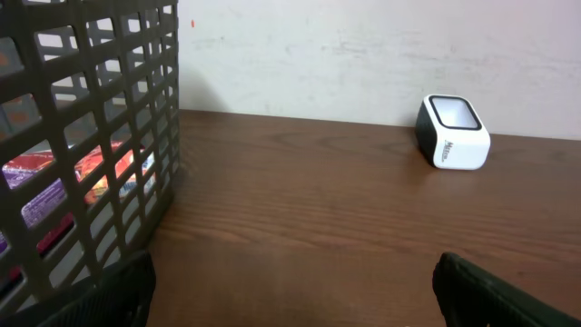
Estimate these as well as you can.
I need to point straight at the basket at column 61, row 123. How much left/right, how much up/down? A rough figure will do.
11 cm to the left / 3 cm up.
